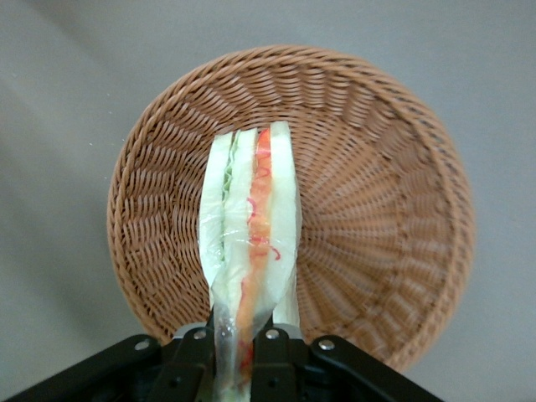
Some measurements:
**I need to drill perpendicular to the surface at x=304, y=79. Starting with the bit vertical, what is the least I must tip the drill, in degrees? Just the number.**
62

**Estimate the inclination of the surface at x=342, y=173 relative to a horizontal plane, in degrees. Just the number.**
1

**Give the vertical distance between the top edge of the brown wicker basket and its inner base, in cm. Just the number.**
5

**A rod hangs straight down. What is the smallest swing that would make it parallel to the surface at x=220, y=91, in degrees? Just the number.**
29

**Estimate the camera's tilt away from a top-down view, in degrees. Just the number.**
11

